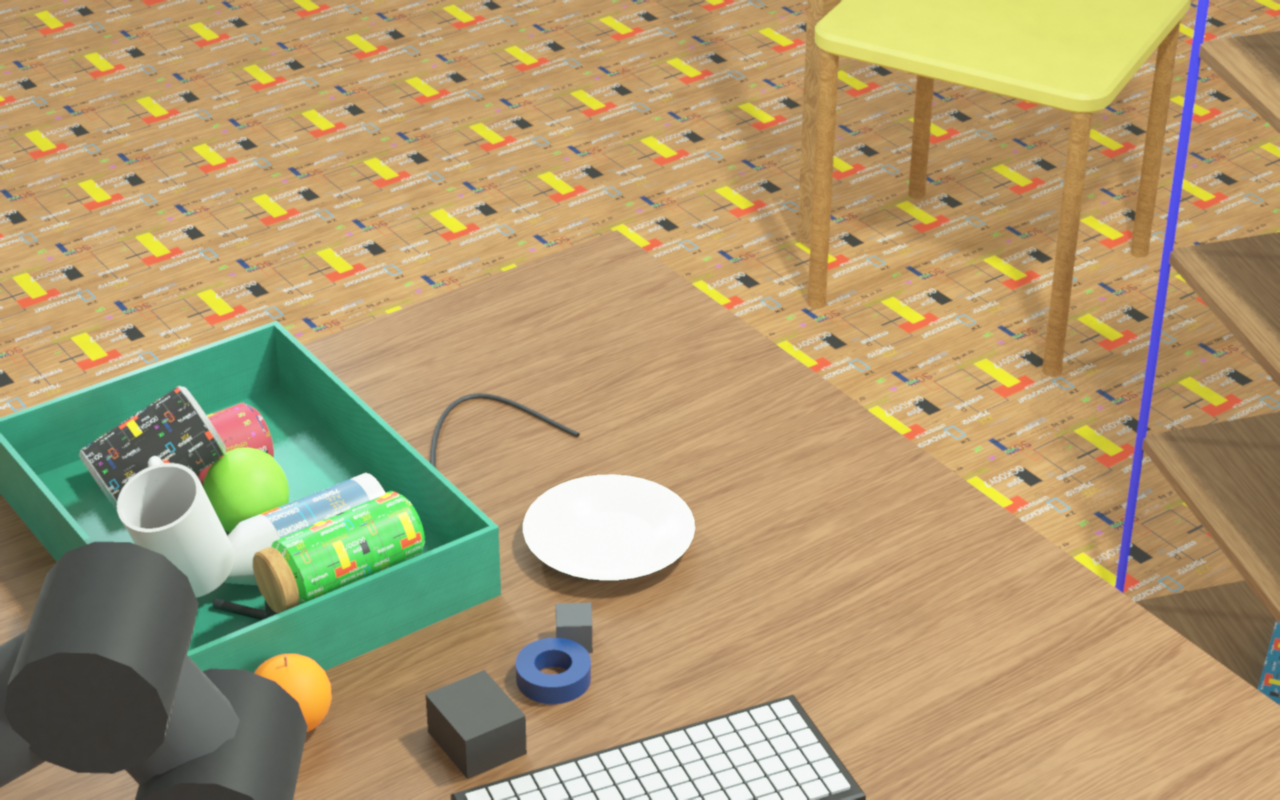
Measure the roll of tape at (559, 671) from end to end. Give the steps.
True size ≈ 6.2 cm
Edge pixels: (516, 671), (590, 671)
Apparent size = 590 − 516 = 74 px
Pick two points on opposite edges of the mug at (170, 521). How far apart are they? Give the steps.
True size ≈ 11.7 cm
Edge pixels: (143, 470), (209, 591)
Apparent size = √((209 − 143)² + (591 − 470)²) = 138 px
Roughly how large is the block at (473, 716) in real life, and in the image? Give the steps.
True size ≈ 7.7 cm
Edge pixels: (458, 680), (495, 767)
Apparent size = √((495 − 458)² + (767 − 680)²) = 95 px
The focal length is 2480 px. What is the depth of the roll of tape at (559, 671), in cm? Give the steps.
Depth = focal length × true size ÷ apparent size = 2480 × 6.2 ÷ 74 = 207.8 cm
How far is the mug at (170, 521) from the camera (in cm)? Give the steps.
Depth = focal length × true size ÷ apparent size = 2480 × 11.7 ÷ 138 = 210.3 cm
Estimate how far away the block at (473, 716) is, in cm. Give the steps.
Depth = focal length × true size ÷ apparent size = 2480 × 7.7 ÷ 95 = 201.0 cm
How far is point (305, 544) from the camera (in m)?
2.07
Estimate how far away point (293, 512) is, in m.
2.17
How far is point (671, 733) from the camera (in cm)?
201.2
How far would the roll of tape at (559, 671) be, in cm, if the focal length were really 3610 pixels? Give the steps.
Depth = focal length × true size ÷ apparent size = 3610 × 6.2 ÷ 74 = 302.5 cm
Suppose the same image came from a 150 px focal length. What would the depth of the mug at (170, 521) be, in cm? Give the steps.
Depth = focal length × true size ÷ apparent size = 150 × 11.7 ÷ 138 = 12.7 cm
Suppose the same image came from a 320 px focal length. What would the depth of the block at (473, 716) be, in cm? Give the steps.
Depth = focal length × true size ÷ apparent size = 320 × 7.7 ÷ 95 = 25.9 cm
